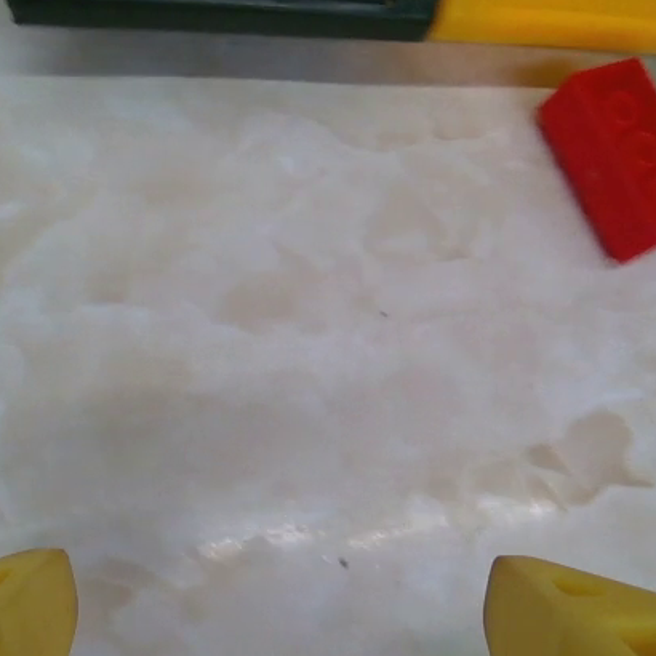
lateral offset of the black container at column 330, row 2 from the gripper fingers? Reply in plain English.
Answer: In the left-right direction, the black container at column 330, row 2 is displaced from the claw by 0.014 m to the right.
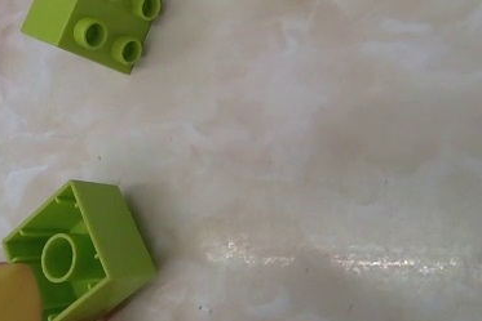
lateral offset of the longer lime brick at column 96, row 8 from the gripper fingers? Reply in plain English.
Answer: In the left-right direction, the longer lime brick at column 96, row 8 is displaced from the claw by 0.055 m to the left.
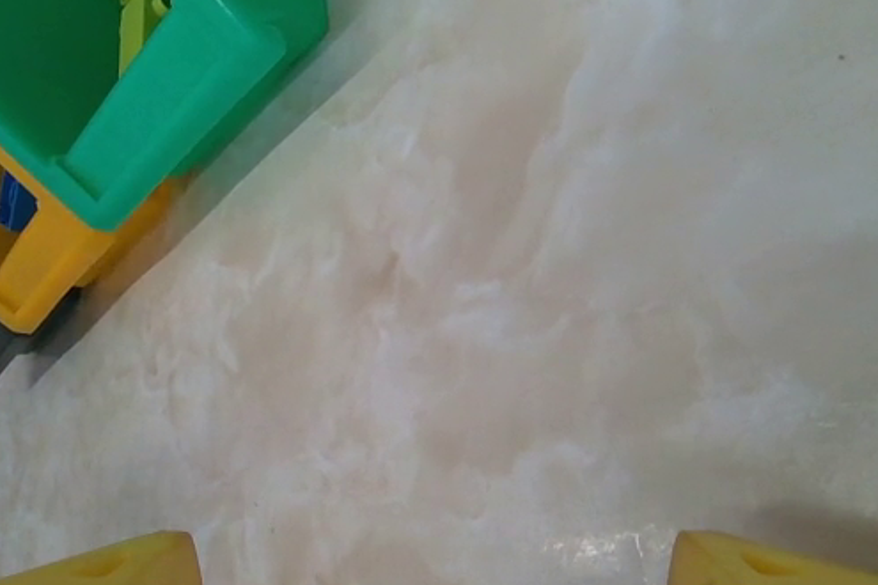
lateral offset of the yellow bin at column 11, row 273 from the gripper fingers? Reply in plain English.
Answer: In the left-right direction, the yellow bin at column 11, row 273 is displaced from the claw by 0.185 m to the left.
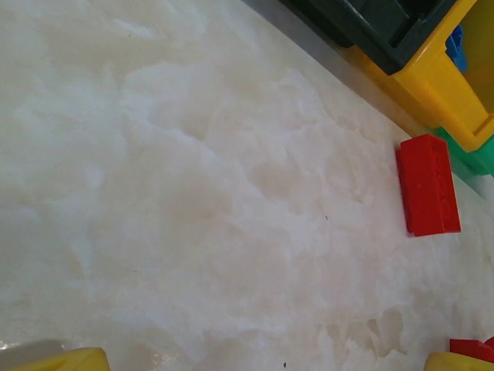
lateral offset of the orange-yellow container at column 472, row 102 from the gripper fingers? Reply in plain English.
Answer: In the left-right direction, the orange-yellow container at column 472, row 102 is displaced from the claw by 0.138 m to the right.
